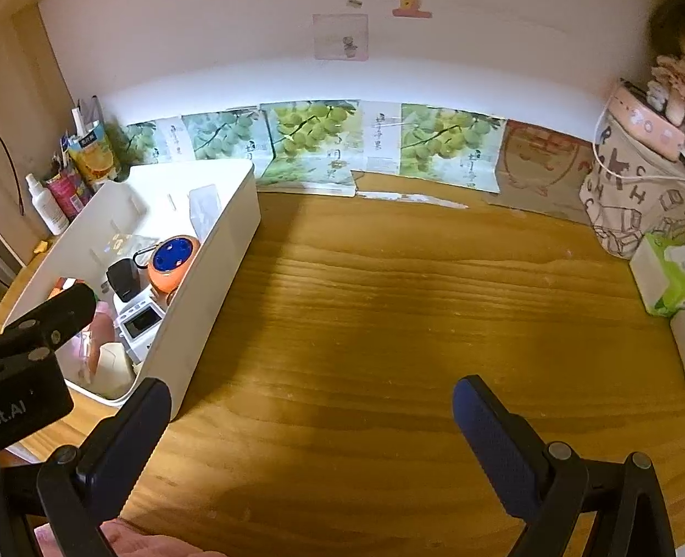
From the viewpoint of this photo, the spot at <33, 306> is 29 centimeters away.
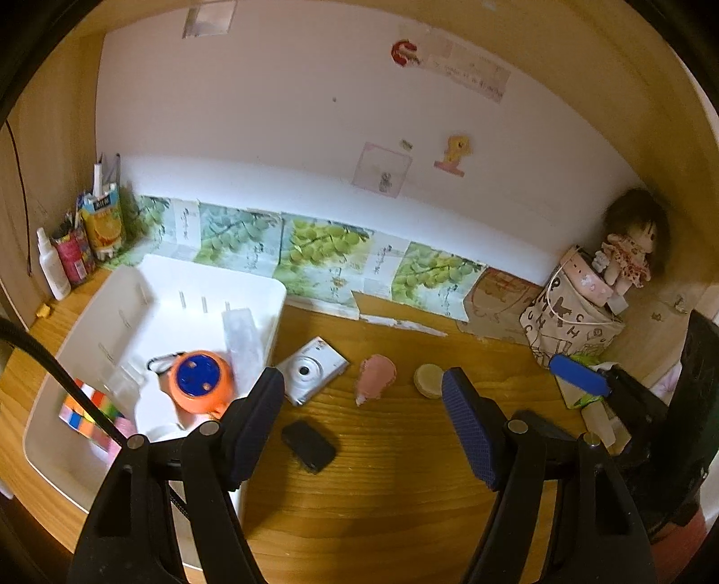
From the viewpoint of this photo, the spot at <423, 492> is 26 centimeters away.
